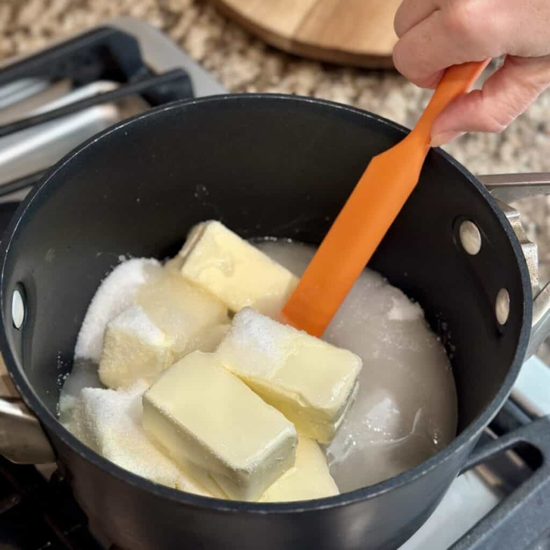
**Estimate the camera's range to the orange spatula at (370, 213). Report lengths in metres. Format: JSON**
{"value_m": 0.553}

